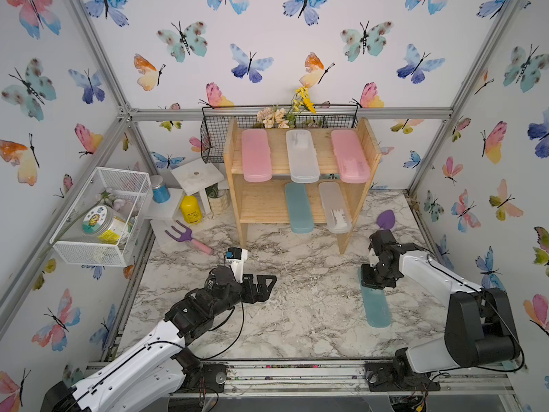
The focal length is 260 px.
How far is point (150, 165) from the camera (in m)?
1.122
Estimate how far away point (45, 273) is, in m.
0.650
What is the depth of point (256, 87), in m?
0.905
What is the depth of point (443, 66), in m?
0.855
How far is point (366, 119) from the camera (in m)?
0.755
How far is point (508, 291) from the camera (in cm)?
75.7
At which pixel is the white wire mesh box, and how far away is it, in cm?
(102, 226), 63.4 cm
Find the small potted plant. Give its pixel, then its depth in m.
(218, 199), 1.091 m
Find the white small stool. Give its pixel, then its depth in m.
(196, 176), 0.973 m
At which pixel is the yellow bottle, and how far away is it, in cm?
(190, 211), 103.5 cm
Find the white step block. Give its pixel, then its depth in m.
(160, 215), 0.967 m
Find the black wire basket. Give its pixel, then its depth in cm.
(215, 118), 94.3 cm
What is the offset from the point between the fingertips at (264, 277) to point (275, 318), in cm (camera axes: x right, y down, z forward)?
3.2, 16.0, 9.9
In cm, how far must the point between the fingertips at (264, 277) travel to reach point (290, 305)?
19.6
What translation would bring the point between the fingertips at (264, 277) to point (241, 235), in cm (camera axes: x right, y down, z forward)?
-8.9, -11.0, 16.0
